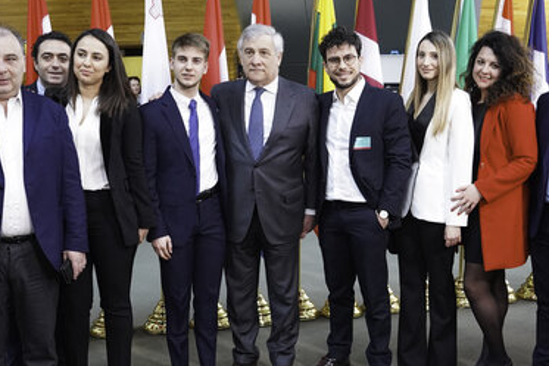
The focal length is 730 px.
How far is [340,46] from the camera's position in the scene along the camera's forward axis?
319 centimetres

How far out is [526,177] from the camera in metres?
3.11

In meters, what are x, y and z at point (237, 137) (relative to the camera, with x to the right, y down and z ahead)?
(-0.16, -0.20, 3.25)

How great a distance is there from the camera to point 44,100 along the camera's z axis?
281 centimetres

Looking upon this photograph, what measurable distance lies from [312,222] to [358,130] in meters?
0.53

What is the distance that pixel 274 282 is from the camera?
3.35 m

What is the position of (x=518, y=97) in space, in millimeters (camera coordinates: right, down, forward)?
(1058, -368, 3122)

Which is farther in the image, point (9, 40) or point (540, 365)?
point (540, 365)

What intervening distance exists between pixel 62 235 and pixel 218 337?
5.57 feet

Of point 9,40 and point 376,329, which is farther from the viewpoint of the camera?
point 376,329

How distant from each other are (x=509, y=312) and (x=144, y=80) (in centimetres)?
273

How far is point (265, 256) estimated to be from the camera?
3.38m

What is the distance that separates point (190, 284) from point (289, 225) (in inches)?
20.3

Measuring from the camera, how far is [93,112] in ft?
9.94

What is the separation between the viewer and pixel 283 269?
10.9ft

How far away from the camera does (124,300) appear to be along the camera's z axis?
312 centimetres

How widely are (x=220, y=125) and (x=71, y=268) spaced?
909 millimetres

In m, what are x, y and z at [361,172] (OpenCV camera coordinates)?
(0.39, -0.04, 3.20)

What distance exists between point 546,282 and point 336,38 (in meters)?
1.44

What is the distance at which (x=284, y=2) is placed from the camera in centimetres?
718

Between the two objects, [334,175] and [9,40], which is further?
[334,175]
